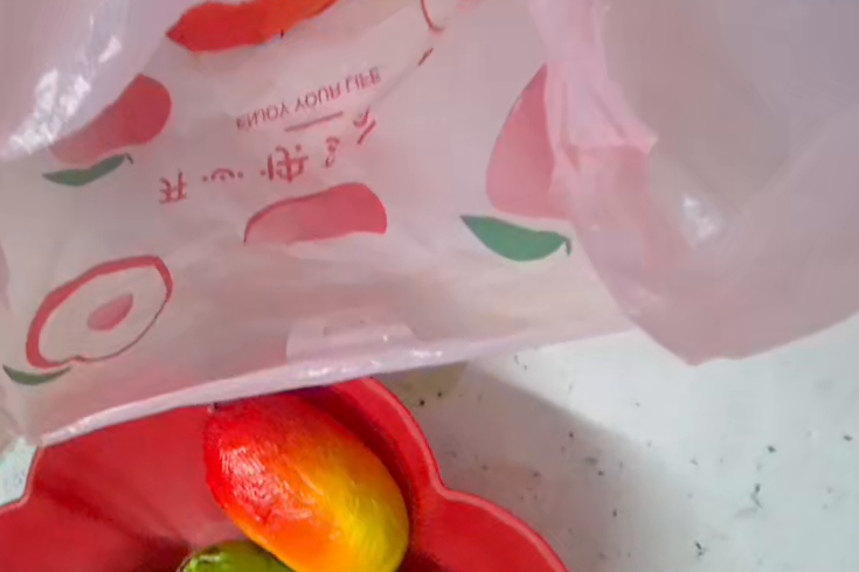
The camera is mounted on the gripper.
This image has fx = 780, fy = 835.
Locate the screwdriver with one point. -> I can't spot any screwdriver.
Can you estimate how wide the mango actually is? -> Roughly 4.5 cm.
